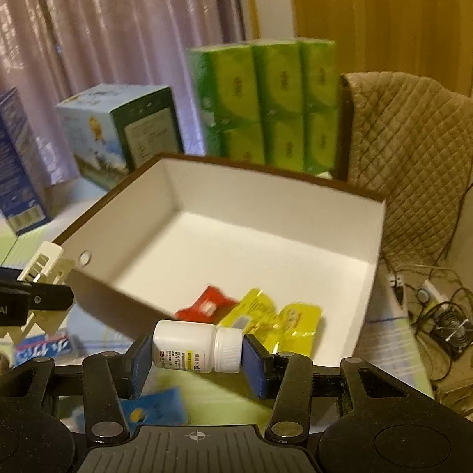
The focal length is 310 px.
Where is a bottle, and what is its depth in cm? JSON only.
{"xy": [198, 347], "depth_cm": 13.7}
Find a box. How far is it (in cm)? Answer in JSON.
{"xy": [114, 126], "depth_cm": 43.0}
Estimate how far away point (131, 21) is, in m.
1.039
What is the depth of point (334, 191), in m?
0.344
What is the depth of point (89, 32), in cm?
103.6
